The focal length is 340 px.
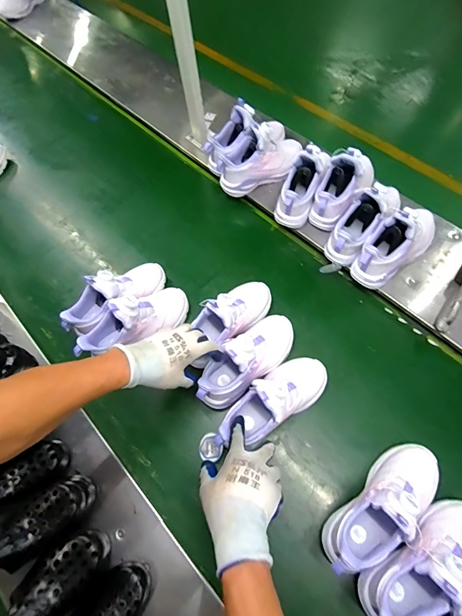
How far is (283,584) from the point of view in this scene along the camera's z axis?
0.52m

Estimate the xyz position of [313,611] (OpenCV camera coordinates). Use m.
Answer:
(0.122, 0.450, 0.502)

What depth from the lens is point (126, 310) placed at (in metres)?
0.59

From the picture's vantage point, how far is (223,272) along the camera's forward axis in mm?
771

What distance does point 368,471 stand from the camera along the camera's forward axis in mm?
573

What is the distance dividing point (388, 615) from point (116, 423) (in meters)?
0.48

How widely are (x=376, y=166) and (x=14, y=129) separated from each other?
187.5 cm

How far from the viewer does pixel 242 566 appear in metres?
0.35

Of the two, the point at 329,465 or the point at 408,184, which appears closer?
the point at 329,465

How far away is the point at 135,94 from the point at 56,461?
1.00 metres

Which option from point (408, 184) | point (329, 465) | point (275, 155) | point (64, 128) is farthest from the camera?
point (408, 184)

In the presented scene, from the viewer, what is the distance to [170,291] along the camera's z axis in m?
0.71

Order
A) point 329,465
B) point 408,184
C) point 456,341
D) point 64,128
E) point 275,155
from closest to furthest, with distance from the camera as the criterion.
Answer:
point 329,465 < point 456,341 < point 275,155 < point 64,128 < point 408,184

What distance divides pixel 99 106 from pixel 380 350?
3.423 ft

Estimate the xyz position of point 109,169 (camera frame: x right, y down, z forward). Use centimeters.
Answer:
(-33.5, -38.3, 93.7)

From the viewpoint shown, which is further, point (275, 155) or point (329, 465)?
point (275, 155)

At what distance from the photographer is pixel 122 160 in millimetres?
940

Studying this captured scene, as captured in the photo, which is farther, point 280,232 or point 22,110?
point 22,110

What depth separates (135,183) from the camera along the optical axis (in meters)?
0.91

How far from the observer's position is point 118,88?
1022mm

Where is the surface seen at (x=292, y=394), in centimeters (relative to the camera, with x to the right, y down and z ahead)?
(10.2, 14.4, 56.2)

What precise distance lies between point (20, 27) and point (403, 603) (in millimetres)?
1993

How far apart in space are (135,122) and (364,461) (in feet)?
3.36
